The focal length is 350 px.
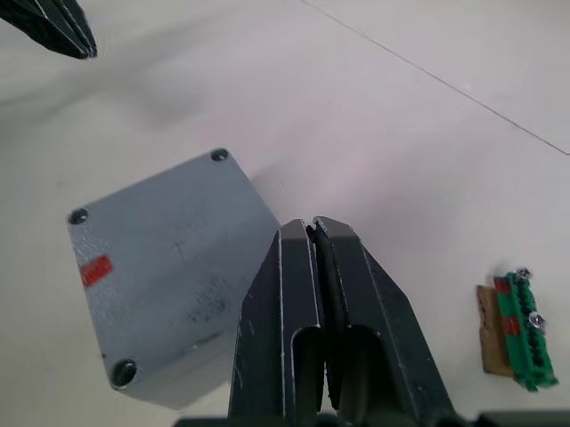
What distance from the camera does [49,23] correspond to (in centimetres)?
14.9

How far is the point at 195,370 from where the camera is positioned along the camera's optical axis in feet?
0.373

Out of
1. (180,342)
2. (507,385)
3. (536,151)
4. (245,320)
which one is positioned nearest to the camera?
(245,320)

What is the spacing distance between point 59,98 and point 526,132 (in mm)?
335

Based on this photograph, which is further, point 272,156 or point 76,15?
point 272,156

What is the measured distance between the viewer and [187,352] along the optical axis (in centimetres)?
10.1

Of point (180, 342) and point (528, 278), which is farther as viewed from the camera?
point (528, 278)

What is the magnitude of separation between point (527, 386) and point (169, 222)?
15.1cm

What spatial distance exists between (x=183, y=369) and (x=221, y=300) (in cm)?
2.4

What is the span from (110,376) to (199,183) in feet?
0.236

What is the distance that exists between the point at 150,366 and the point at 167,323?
1.3 centimetres

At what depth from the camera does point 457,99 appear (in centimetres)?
24.5

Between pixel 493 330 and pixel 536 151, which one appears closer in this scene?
pixel 493 330

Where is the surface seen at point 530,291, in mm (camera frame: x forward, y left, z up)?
(150, -107, -34)

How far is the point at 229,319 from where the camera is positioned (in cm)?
10.6

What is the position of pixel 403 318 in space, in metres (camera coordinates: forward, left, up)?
(0.063, -0.022, -0.019)

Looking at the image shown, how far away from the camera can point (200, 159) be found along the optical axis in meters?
0.143

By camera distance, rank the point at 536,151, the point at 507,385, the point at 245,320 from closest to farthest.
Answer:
the point at 245,320 → the point at 507,385 → the point at 536,151

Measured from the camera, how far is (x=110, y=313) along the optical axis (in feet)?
0.360

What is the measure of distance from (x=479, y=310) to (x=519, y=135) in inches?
5.06

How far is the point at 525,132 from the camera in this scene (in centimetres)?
22.1

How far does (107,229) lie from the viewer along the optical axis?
0.127 m

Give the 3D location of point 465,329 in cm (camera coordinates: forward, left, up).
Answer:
(15.2, -8.0, -5.1)
